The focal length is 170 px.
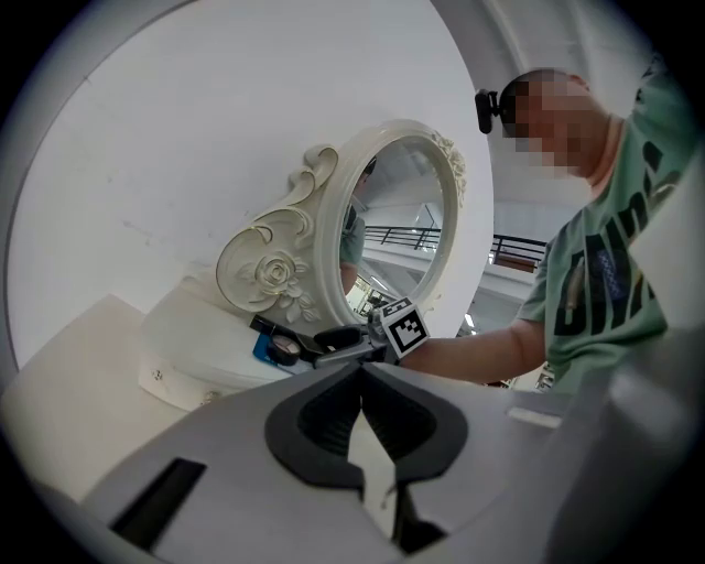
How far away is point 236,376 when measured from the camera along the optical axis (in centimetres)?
13.2

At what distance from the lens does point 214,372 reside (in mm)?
117

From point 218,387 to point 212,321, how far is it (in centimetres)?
9.1

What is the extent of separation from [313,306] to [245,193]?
239mm

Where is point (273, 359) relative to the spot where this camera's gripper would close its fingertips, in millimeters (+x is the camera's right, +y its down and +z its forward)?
(-116, 50, 85)

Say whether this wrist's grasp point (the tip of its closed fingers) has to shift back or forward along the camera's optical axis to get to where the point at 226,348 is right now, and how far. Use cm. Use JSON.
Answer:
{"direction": "forward", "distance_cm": 4.5}

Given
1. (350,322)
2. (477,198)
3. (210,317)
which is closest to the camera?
(210,317)

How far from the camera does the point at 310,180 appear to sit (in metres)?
0.243

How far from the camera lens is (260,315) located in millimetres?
261

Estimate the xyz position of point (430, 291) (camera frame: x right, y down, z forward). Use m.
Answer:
(0.271, 0.037, 0.575)

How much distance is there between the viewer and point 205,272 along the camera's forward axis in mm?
194

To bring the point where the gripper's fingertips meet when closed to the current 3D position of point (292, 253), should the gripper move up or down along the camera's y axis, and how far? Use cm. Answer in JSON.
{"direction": "up", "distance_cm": 10.0}

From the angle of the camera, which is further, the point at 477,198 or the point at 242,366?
the point at 477,198

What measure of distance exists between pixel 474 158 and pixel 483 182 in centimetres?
21.7

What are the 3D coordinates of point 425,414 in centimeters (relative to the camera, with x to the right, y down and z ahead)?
(2.6, 5.0, 5.0)

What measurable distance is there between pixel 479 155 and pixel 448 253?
714mm

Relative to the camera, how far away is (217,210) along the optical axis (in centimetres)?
20.8

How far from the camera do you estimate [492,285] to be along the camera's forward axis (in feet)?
8.449

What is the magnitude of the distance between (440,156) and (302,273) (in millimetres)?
574

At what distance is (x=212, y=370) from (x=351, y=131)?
0.457 meters

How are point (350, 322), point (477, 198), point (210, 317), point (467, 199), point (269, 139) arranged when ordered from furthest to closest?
point (477, 198) > point (467, 199) > point (350, 322) > point (269, 139) > point (210, 317)

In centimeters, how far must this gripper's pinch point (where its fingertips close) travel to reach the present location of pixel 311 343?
19.4

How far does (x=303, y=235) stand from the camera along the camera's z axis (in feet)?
0.878

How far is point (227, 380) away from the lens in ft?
0.420

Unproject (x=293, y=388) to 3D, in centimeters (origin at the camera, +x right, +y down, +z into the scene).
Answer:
(-2.9, 5.0, 6.7)

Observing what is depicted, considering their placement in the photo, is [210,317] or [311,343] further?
[311,343]

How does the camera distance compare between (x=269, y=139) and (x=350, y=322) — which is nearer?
(x=269, y=139)
